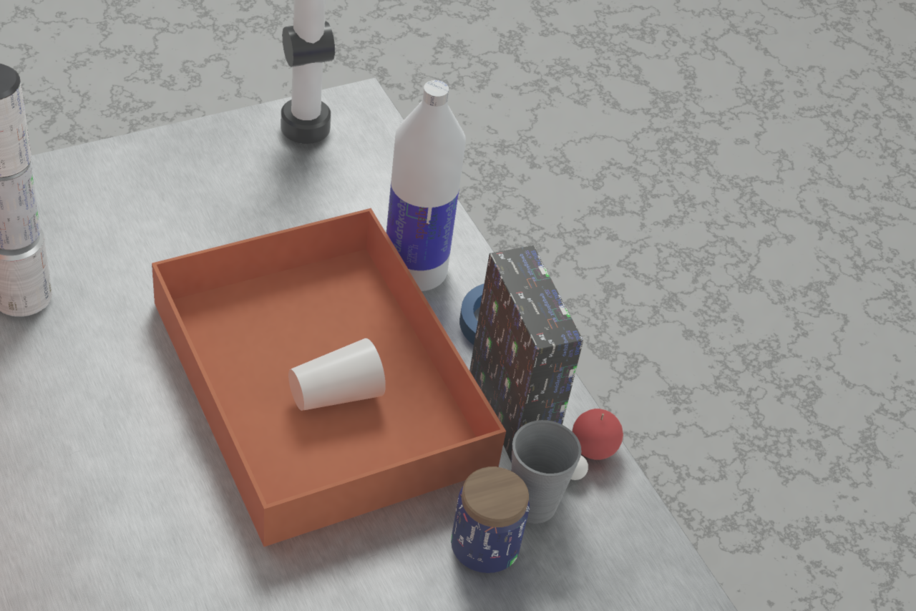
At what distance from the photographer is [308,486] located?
5.728 feet

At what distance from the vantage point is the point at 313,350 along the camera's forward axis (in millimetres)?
1888

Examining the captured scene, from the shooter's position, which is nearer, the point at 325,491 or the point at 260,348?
the point at 325,491

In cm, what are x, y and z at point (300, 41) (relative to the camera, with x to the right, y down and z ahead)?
(-21.6, -36.2, 203.3)

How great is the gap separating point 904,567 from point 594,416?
1.060 m

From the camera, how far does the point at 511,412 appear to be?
5.801 feet

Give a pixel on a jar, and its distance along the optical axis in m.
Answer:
(490, 519), 1.618 m

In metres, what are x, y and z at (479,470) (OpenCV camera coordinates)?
(0.024, 0.184, 1.660)

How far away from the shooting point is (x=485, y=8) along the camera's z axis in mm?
3576

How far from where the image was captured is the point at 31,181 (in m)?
1.758

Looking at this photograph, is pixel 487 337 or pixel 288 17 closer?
pixel 487 337

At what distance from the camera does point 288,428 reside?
5.909 feet

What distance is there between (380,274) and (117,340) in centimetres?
35.7

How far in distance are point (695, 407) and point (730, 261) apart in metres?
0.413

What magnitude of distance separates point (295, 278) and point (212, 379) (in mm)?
202

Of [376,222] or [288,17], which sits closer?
[376,222]

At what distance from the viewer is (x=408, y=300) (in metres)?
1.916

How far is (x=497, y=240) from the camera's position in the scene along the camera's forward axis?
304.2 cm
